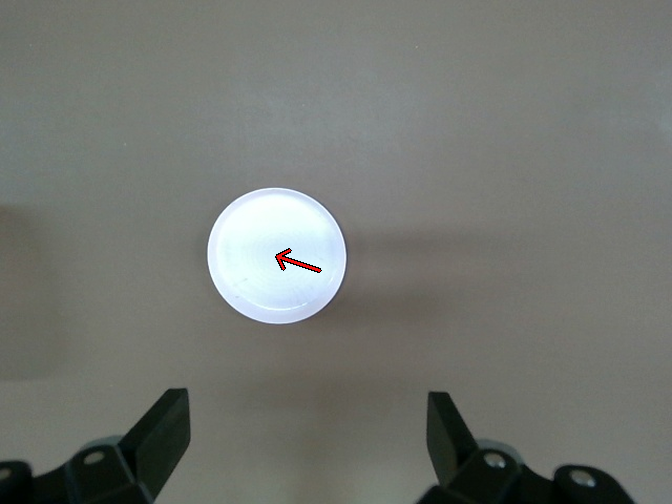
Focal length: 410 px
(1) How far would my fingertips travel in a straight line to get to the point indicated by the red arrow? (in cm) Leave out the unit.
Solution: 39.8
